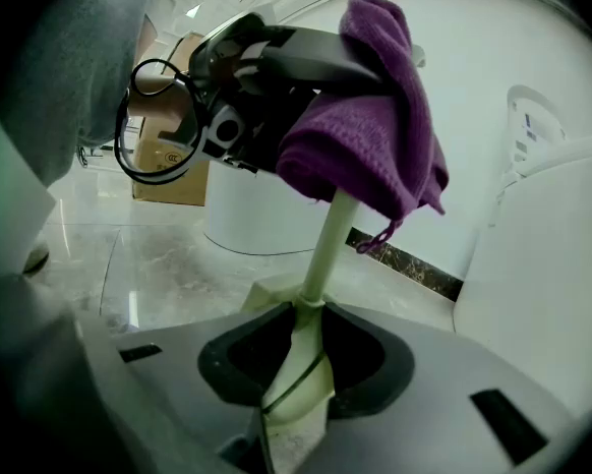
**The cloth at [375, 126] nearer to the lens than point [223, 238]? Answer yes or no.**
yes

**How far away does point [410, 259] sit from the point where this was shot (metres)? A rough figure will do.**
~0.57 m

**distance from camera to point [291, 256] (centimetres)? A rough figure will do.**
~44 cm

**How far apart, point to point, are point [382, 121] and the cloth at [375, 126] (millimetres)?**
~7 mm

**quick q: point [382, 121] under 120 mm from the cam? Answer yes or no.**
yes

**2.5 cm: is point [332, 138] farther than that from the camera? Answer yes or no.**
yes

